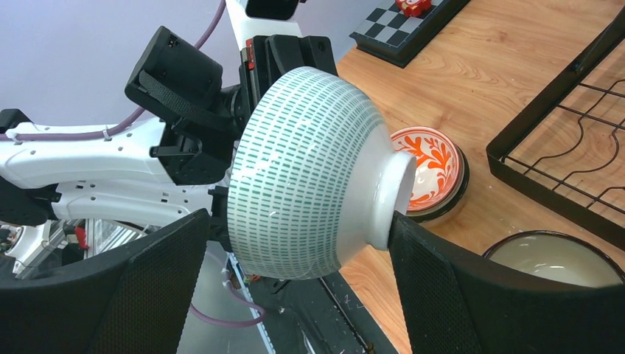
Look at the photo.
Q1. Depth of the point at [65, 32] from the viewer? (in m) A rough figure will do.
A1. ~0.53 meters.

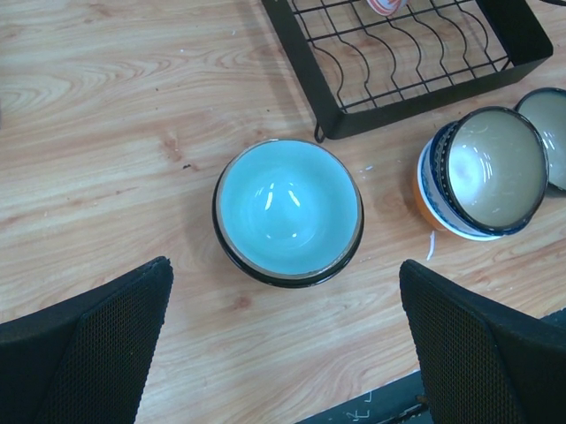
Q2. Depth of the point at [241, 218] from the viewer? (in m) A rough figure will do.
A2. ~0.33 meters.

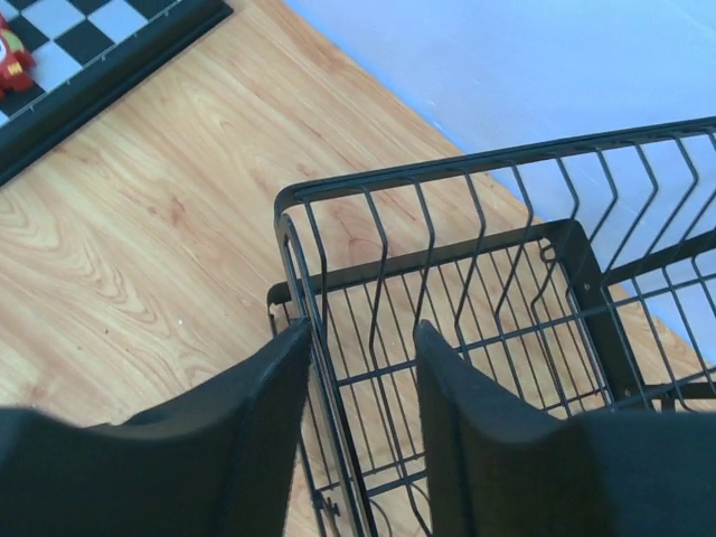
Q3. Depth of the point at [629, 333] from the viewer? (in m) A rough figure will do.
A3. ~0.47 meters.

